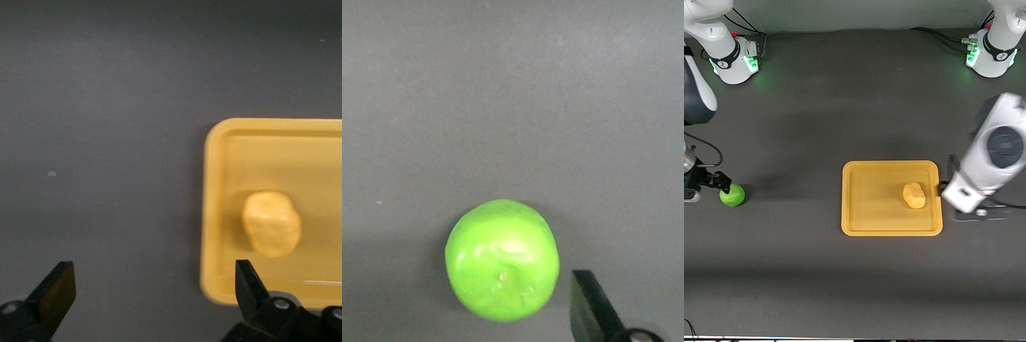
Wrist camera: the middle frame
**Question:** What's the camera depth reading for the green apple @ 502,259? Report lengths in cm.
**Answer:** 25.1

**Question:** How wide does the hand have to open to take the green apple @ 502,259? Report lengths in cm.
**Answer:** 7.1

